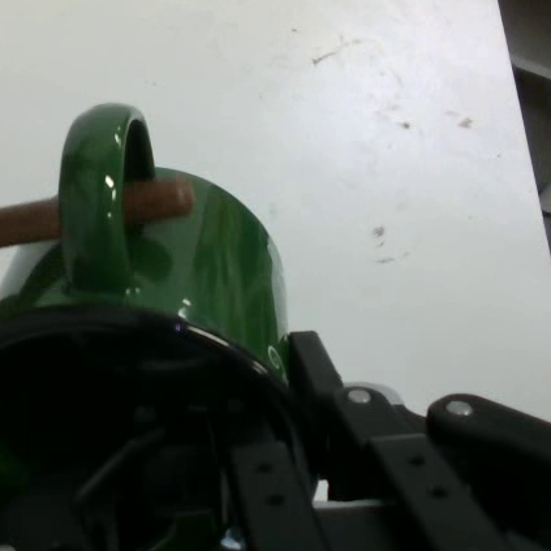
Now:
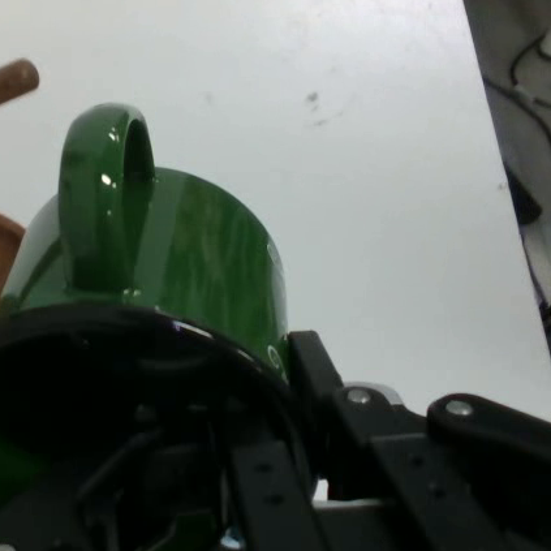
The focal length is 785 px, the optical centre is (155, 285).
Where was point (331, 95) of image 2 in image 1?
[398, 233]
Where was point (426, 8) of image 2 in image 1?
[495, 158]
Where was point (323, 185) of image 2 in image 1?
[388, 329]
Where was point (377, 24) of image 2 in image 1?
[446, 165]
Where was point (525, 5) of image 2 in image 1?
hidden
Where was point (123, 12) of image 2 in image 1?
[189, 108]
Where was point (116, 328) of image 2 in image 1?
moved
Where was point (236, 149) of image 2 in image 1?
[298, 274]
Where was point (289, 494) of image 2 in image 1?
on the gripper
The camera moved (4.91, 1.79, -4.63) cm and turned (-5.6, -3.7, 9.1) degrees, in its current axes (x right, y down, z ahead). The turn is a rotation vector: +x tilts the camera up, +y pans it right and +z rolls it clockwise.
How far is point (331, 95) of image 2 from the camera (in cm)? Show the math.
Match in image 1: (398, 233)
Lens distortion: small
Corrected for the turn = (398, 233) rotated by (5.6, 3.7, -9.1) degrees = (440, 110)
Parallax in x = 440 - 331 = 109 px
Pixels from centre = 440 - 155 = 285 px
Depth = (focal length * move right - pixels from centre * move ahead) / parallax = (785 * 4.91 - 285 * (-4.63)) / 109 = (3854.35 - (-1319.55)) / 109 = 5173.9 / 109 = 47.5 cm
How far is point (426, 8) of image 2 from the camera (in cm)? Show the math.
Match in image 1: (495, 158)
Lens distortion: small
Corrected for the turn = (495, 158) rotated by (5.6, 3.7, -9.1) degrees = (534, 13)
Parallax in x = 534 - 426 = 108 px
Pixels from centre = 534 - 155 = 379 px
Depth = (focal length * move right - pixels from centre * move ahead) / parallax = (785 * 4.91 - 379 * (-4.63)) / 108 = (3854.35 - (-1754.77)) / 108 = 5609.12 / 108 = 51.9 cm
